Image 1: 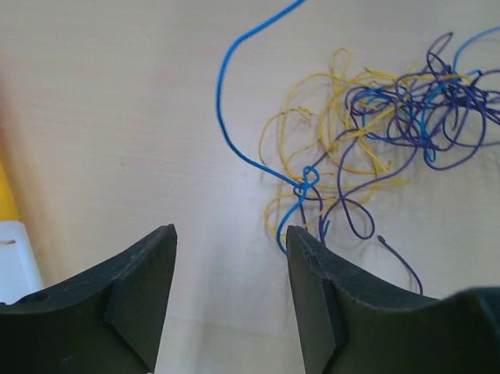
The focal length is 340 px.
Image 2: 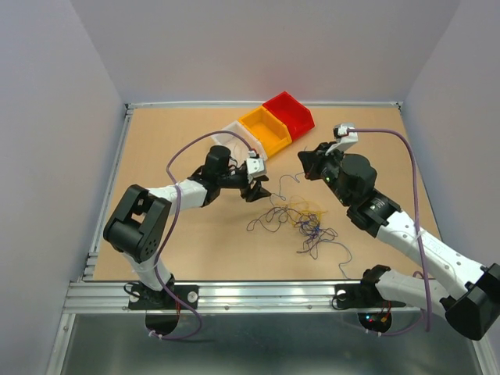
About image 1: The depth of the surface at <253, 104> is 0.299 m.
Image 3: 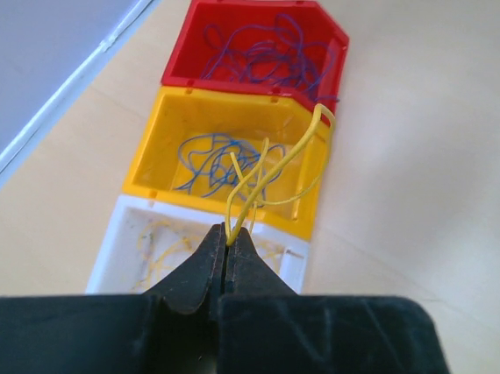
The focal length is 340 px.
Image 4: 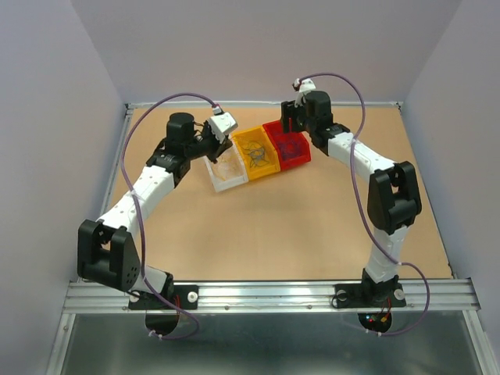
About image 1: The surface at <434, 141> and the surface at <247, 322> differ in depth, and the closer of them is the surface at <247, 322>.
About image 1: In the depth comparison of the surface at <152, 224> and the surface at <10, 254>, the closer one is the surface at <10, 254>.
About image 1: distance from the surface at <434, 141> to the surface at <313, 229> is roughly 0.127 m
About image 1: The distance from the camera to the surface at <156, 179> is 0.273 m.
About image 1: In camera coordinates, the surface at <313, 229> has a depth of 0.254 m.
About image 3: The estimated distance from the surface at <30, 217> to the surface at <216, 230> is 0.382 m.
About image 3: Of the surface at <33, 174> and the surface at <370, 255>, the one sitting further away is the surface at <33, 174>.
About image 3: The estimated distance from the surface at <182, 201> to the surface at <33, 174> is 0.258 m.
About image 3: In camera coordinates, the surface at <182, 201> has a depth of 0.303 m.
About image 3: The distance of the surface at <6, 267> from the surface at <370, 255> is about 0.413 m.
